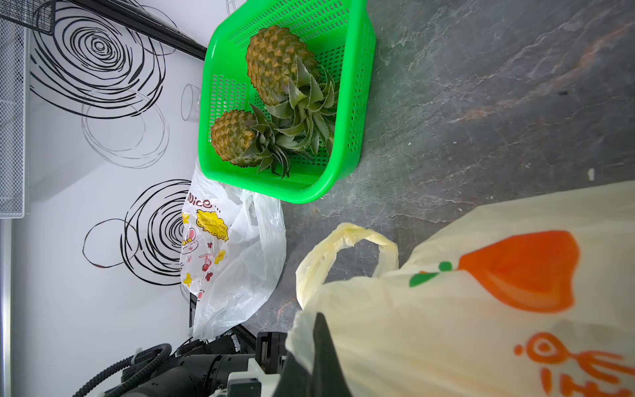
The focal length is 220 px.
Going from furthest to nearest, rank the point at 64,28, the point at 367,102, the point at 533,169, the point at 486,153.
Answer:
the point at 64,28, the point at 367,102, the point at 486,153, the point at 533,169

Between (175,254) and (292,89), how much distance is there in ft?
2.215

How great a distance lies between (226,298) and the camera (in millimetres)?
467

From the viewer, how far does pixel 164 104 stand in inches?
26.64

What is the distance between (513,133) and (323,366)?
0.821 feet

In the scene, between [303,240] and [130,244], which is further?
[130,244]

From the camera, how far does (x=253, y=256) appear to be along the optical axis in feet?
1.470

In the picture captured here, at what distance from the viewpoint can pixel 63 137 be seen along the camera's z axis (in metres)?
0.533

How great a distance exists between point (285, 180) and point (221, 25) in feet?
1.010

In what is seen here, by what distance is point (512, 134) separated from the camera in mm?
204

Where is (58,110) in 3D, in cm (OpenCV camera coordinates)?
(-60.1, -19.3, 52.5)

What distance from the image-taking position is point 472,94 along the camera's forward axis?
0.226 m

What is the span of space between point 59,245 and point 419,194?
79.0 cm

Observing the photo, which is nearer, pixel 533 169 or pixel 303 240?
pixel 533 169

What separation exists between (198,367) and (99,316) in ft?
1.827

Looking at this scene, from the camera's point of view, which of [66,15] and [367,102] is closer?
[367,102]

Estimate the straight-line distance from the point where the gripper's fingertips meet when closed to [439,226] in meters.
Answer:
0.206

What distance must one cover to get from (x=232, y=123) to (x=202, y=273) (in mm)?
377

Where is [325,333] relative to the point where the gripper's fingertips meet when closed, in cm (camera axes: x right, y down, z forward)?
(0.5, -0.5, -1.6)

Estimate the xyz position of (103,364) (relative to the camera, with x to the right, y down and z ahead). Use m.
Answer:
(-0.557, 0.417, 0.594)

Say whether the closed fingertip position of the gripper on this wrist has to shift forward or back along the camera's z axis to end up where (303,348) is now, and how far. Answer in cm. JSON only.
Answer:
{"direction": "back", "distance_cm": 2.3}

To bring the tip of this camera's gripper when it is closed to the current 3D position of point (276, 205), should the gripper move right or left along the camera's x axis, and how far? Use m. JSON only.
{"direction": "left", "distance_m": 0.056}

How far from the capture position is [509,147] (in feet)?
0.673

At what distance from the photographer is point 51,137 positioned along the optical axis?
0.519 m

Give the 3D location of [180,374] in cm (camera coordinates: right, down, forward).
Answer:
(-13.1, 16.6, 22.3)

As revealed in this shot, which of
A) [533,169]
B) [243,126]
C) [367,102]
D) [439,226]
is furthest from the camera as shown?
[243,126]

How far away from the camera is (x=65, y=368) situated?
1.784 ft
